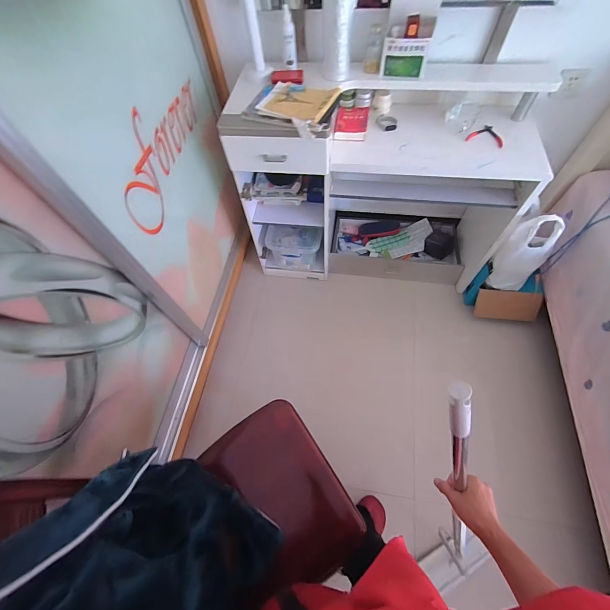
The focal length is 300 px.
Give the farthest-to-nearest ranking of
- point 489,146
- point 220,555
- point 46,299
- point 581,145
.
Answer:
point 581,145 → point 489,146 → point 46,299 → point 220,555

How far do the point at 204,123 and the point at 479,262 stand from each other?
50.69 inches

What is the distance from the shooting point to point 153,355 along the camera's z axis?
1.05 meters

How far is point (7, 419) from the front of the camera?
60.9 centimetres

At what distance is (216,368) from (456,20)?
165.0 centimetres

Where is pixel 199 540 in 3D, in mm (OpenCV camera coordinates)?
(-202, 449, 576)

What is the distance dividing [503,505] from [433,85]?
175.9cm

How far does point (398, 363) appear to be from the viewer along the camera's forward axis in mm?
1421

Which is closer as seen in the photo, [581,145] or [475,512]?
[475,512]

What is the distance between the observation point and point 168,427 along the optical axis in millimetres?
1178

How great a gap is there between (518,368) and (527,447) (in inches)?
13.68

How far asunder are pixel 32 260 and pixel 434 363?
174.9 cm

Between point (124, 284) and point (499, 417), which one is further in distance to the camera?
point (499, 417)

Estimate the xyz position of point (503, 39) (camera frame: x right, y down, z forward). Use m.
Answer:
(0.638, -0.855, 0.974)

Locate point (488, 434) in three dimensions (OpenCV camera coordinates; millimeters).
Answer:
(927, 656, 1532)

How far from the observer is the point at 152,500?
0.60 metres

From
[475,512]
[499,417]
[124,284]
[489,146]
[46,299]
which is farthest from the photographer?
[499,417]

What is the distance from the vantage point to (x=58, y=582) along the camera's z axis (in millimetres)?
379

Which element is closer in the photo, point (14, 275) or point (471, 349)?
point (14, 275)

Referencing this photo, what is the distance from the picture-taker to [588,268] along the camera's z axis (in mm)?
1138

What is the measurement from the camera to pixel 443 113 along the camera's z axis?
41.78 inches

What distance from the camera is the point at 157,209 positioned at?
923mm

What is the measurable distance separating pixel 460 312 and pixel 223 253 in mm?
1248
